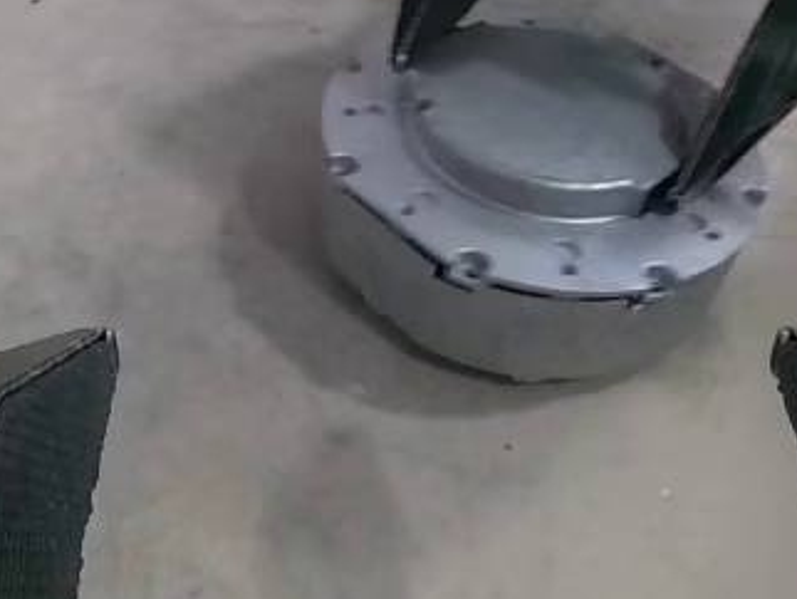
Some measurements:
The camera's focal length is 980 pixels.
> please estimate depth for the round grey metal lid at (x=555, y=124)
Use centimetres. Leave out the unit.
19.6
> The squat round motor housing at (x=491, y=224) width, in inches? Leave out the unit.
3.4
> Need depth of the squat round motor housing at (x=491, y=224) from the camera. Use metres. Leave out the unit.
0.184
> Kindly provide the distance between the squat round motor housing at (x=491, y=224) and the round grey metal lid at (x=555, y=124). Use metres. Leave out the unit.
0.028
